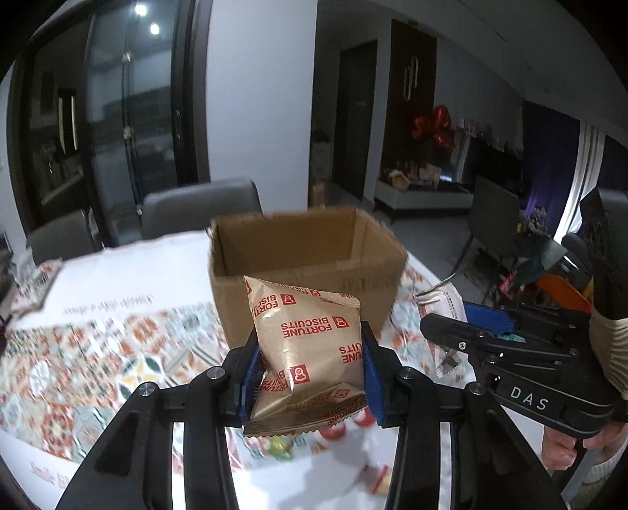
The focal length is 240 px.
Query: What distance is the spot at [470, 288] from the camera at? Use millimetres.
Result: 1569mm
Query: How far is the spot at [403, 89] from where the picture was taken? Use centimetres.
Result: 184.6cm
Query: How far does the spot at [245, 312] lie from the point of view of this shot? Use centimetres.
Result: 25.1cm
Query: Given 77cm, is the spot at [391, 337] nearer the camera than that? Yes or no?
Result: yes
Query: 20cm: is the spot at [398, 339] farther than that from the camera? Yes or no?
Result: yes
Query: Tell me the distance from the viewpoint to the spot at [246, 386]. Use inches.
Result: 2.9in
